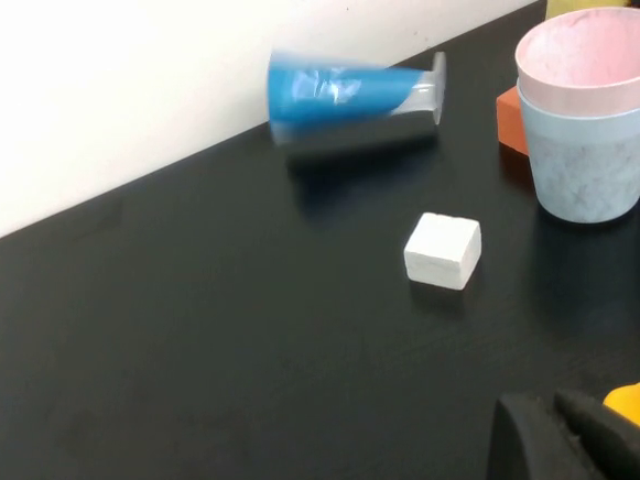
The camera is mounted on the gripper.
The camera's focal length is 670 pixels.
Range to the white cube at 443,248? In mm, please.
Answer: Roughly 402 mm from the viewpoint.
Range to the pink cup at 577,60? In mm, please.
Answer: Roughly 388 mm from the viewpoint.
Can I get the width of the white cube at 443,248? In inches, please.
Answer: roughly 1.8 in
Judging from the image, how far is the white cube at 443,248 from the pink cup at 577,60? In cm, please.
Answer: My estimate is 13.1 cm.
